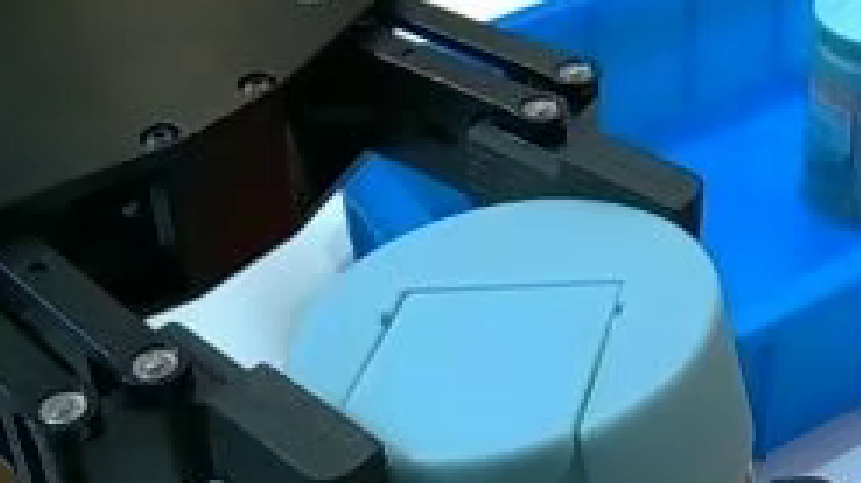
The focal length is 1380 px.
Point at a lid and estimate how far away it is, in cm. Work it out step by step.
Location: (540, 365)
Endpoints: (391, 464), (727, 323)
Span in the image = √((727 − 391)² + (464 − 323)²) = 364 px
True span ≈ 3.7 cm
Depth = focal length × true span ÷ span in the image = 1380 × 3.7 ÷ 364 = 14.0 cm
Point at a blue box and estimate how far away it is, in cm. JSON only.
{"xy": [845, 306], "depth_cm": 39.7}
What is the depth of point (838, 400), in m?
0.424
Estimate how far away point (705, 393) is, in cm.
13.8
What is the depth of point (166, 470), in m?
0.143
